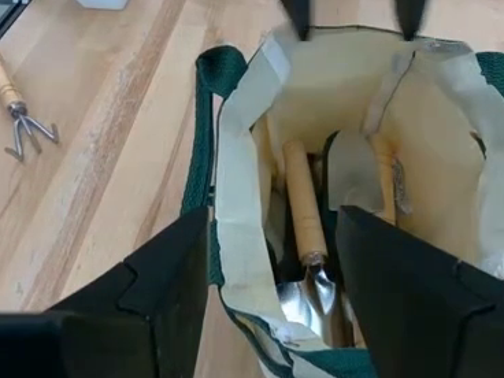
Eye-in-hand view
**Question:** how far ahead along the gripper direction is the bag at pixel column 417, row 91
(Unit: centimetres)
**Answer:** 15.6 centimetres

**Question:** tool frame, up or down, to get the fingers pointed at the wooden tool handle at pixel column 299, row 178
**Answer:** down

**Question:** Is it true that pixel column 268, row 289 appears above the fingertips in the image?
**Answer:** no

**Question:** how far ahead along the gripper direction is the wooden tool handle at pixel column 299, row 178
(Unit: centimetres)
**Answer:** 17.7 centimetres

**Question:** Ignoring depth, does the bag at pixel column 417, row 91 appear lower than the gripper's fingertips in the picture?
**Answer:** no

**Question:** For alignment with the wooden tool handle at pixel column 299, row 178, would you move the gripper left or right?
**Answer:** right

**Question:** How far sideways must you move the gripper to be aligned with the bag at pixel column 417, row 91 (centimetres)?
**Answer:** right by 9.8 centimetres

